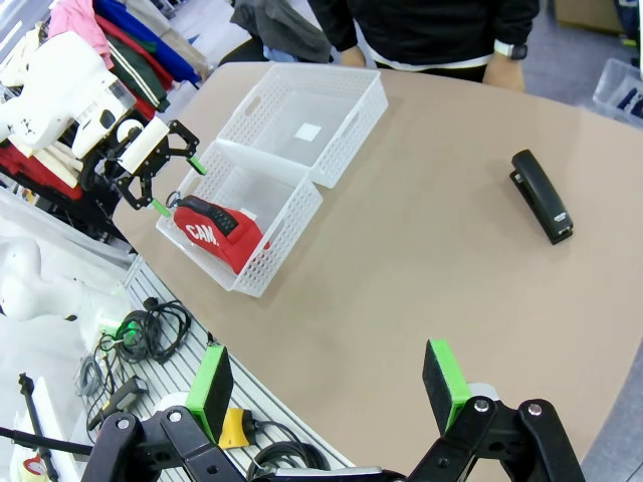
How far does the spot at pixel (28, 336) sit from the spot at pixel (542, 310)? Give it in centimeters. 211.3 cm
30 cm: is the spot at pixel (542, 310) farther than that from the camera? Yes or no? yes
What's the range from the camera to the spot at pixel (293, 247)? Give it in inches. 23.1 in
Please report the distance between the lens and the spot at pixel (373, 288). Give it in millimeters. 490 mm
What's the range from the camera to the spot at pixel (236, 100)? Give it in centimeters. 88.4 cm
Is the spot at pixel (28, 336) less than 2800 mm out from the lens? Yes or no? yes
